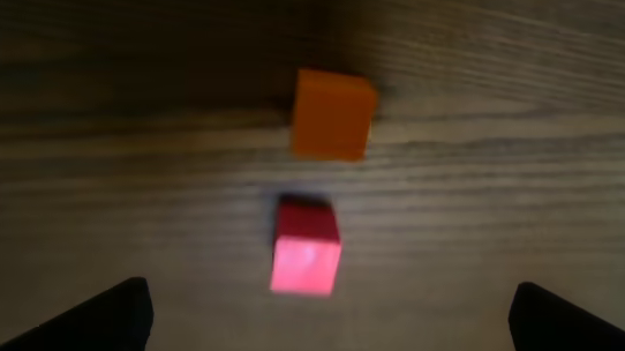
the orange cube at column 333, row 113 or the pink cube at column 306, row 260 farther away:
the pink cube
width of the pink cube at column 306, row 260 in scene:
2.6 cm
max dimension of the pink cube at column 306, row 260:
4.1 cm
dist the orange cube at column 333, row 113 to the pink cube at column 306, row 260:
5.9 cm
